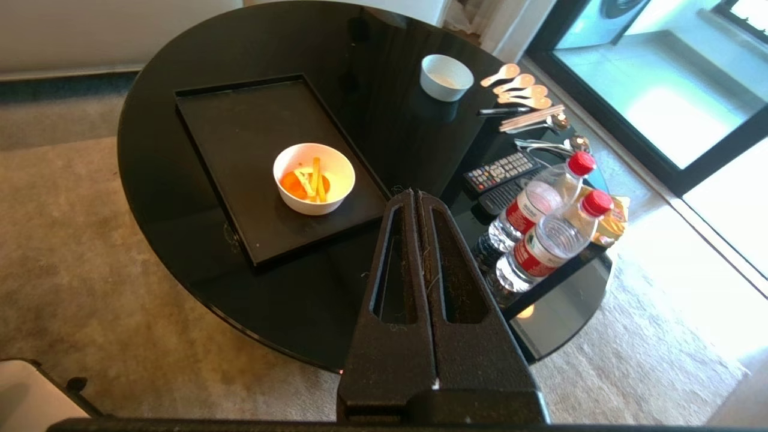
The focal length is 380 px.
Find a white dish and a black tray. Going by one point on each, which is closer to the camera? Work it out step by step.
White dish: pixel (294, 158), depth: about 60.0 cm
Black tray: pixel (246, 119), depth: about 66.9 cm
Comparison: 60.0 < 66.9
Closer: white dish
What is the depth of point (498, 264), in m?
0.615
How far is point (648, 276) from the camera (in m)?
1.351
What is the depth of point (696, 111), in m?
1.603
